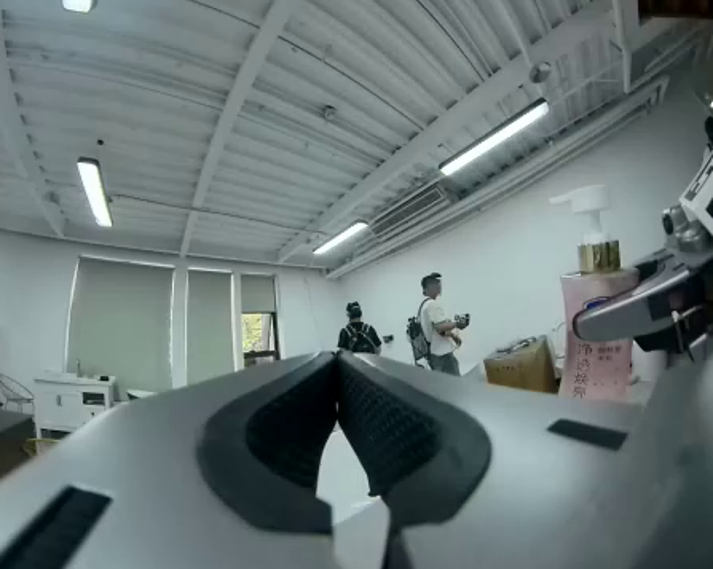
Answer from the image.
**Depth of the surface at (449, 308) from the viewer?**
Roughly 350.6cm.

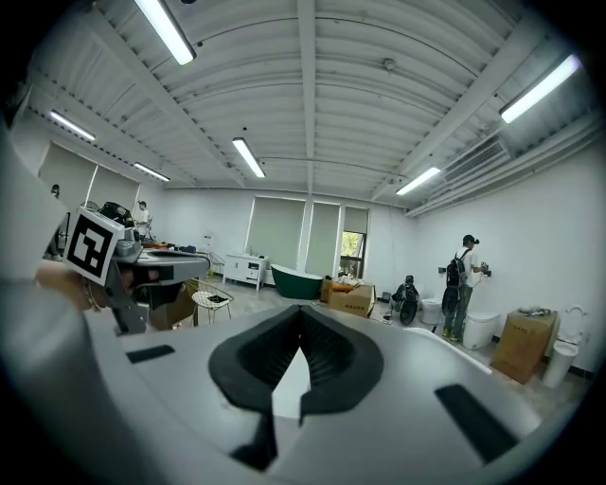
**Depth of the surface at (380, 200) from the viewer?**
Roughly 343.1cm.

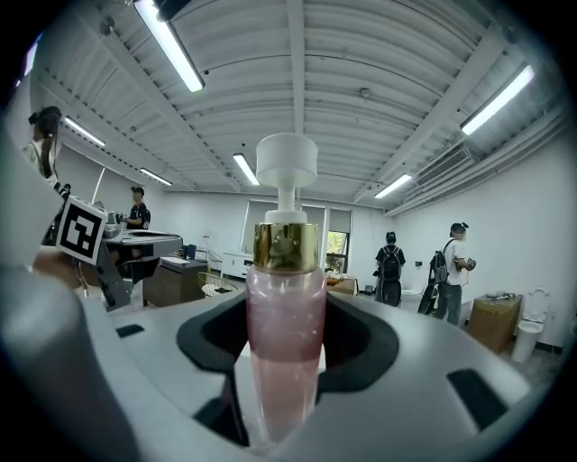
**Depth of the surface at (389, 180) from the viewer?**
Roughly 251.3cm.

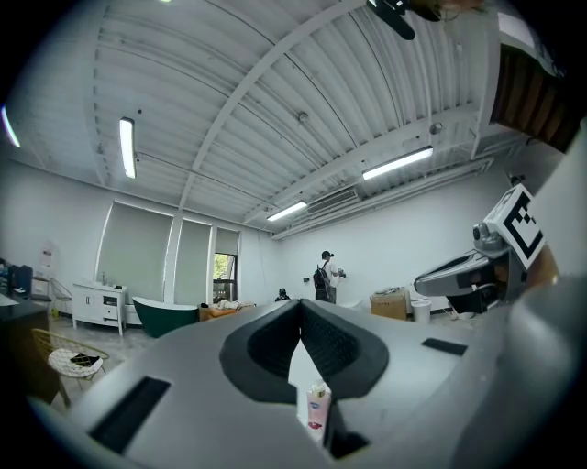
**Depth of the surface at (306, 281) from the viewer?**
Roughly 375.4cm.

